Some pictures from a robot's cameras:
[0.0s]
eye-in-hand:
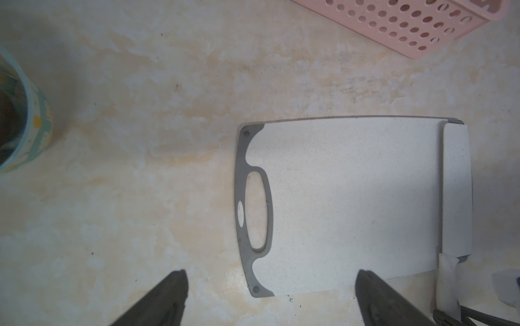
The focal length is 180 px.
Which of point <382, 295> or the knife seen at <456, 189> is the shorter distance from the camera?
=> Point <382, 295>
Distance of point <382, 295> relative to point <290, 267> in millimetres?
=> 171mm
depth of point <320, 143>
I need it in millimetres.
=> 231mm
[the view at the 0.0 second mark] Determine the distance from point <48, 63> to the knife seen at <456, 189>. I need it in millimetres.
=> 526mm
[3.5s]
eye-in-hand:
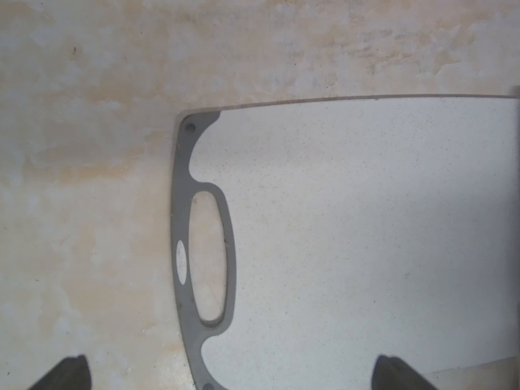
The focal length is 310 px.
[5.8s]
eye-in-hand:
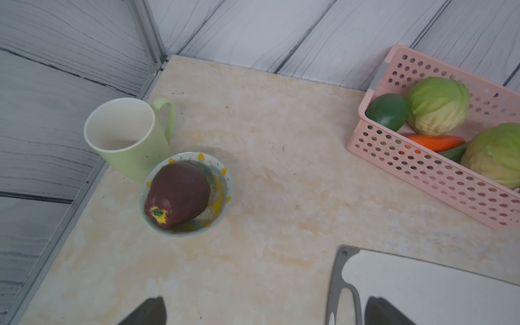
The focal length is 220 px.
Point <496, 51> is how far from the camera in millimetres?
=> 402mm
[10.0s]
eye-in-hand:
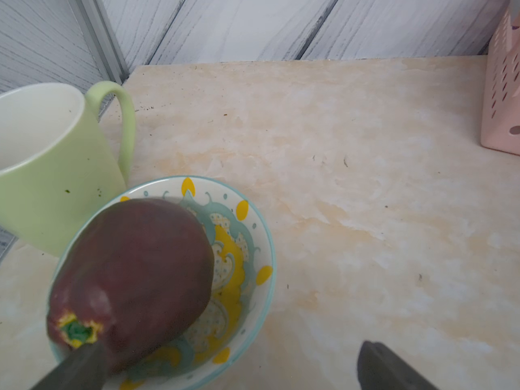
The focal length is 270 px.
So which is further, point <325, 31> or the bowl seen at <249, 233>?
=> Point <325, 31>
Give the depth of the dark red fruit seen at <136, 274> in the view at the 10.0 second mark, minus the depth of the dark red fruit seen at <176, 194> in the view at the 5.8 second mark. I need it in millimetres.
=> -149mm
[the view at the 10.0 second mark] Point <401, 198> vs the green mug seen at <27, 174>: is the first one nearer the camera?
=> Nope
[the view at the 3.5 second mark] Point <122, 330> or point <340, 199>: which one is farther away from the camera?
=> Point <340, 199>
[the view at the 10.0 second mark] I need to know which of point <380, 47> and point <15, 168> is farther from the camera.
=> Point <380, 47>
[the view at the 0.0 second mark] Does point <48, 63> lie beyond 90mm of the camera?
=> Yep
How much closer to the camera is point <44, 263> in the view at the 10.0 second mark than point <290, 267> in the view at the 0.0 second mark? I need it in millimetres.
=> 43mm
